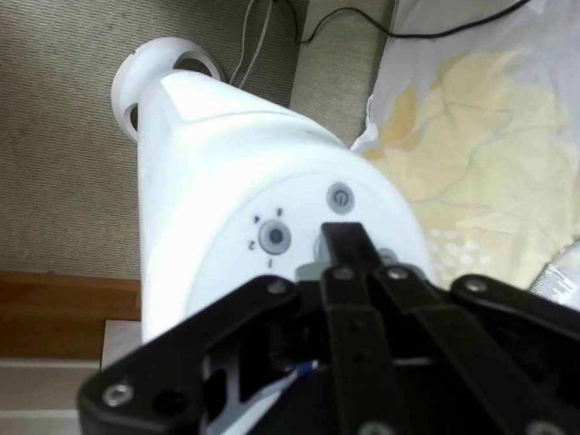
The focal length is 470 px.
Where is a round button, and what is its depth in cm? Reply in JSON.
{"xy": [273, 232], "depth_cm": 17.1}
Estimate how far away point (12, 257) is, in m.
1.074
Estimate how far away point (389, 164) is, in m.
0.612
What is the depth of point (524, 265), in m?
0.544
